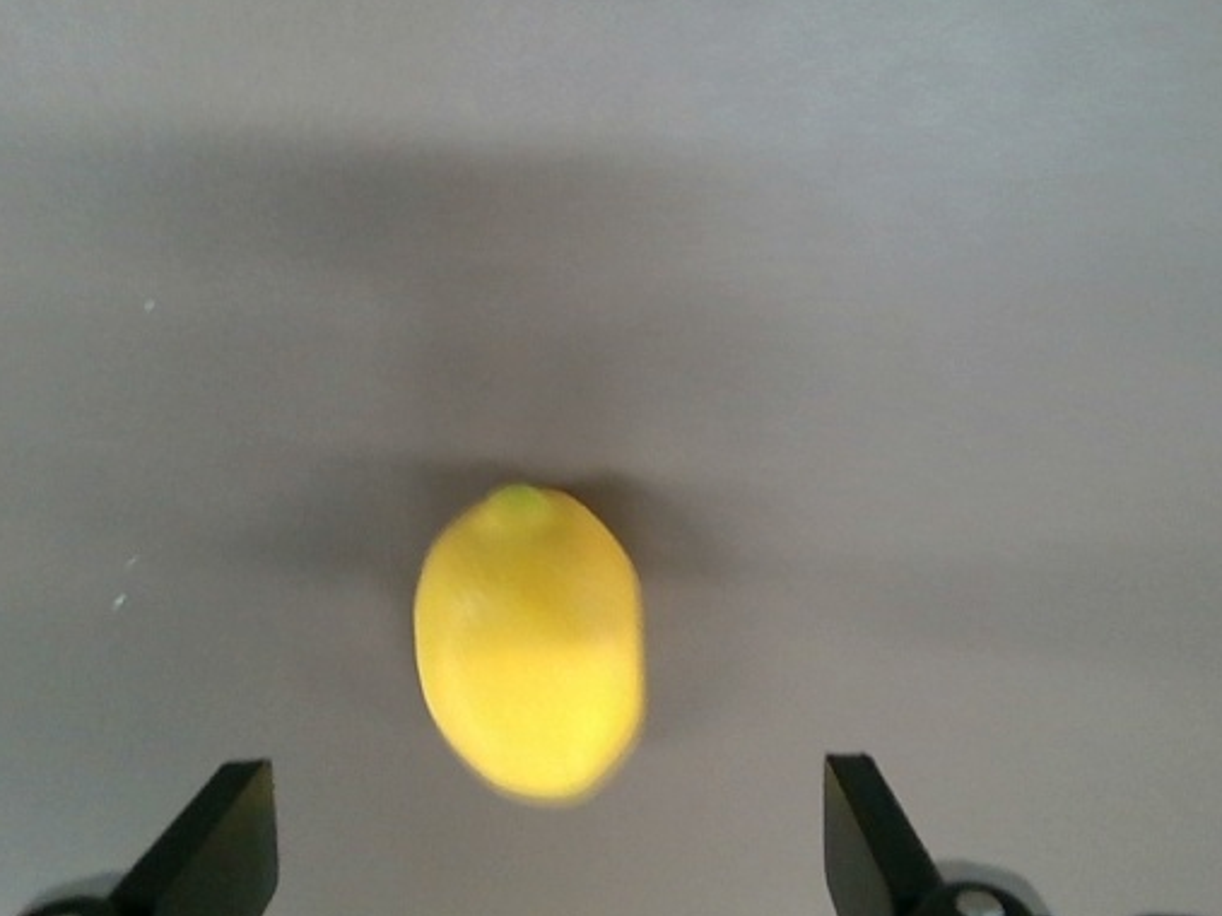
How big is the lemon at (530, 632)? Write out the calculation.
Real size ≈ 8.3 cm
Edge pixels: (530, 485), (530, 799)
Size in pixels = 799 - 485 = 314 px
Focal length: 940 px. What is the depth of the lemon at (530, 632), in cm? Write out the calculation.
Depth = focal length · real size / size in pixels = 940 · 8.3 / 314 = 24.8 cm
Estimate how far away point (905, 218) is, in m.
0.243
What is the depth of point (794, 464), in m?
0.266
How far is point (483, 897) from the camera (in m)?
0.322
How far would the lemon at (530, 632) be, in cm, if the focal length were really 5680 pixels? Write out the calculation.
Depth = focal length · real size / size in pixels = 5680 · 8.3 / 314 = 150.1 cm
